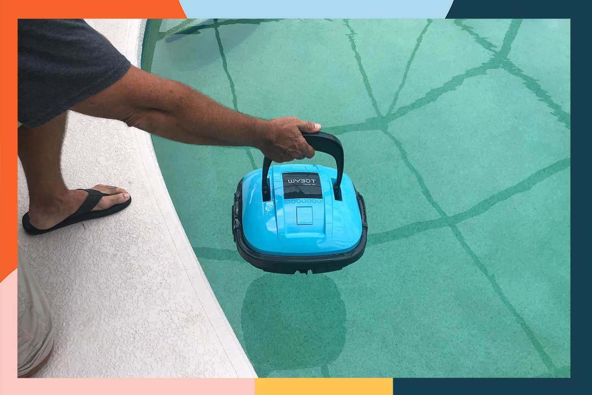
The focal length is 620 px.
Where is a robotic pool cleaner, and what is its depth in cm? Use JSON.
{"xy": [299, 215], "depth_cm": 147.6}
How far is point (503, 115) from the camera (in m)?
2.168
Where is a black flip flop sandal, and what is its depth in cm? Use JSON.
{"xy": [79, 213], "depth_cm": 163.4}
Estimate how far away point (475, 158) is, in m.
2.066
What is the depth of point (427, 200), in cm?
197.5
